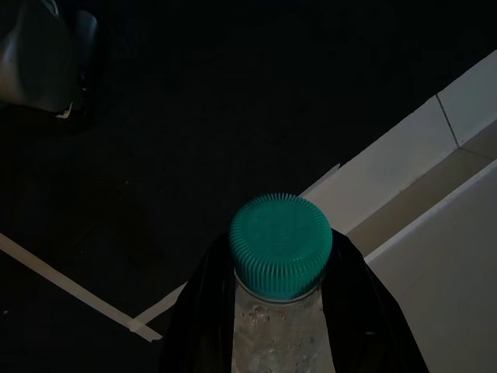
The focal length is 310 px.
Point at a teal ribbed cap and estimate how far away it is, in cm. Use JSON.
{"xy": [280, 233], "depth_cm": 8.4}
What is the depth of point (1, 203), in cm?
52.6
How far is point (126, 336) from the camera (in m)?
0.648
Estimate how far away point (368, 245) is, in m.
0.607
